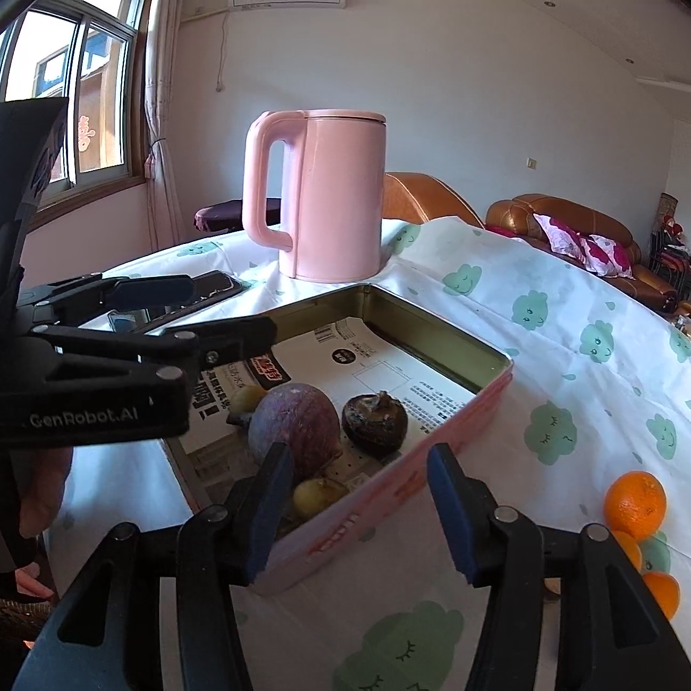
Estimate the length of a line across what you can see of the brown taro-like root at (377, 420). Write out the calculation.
Actual size: about 3.6 cm
Edges: (351, 440), (401, 404)
Apparent size = sqrt((401 - 351)^2 + (440 - 404)^2) = 62 px
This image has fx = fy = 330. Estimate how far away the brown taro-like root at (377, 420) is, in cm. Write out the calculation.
Distance = focal length * actual size / apparent size = 330 * 3.6 / 62 = 19.2 cm
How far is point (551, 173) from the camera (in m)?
2.19
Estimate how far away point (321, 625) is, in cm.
10.7
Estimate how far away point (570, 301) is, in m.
0.33
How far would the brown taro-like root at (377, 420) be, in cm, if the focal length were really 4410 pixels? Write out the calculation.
Distance = focal length * actual size / apparent size = 4410 * 3.6 / 62 = 256.1 cm
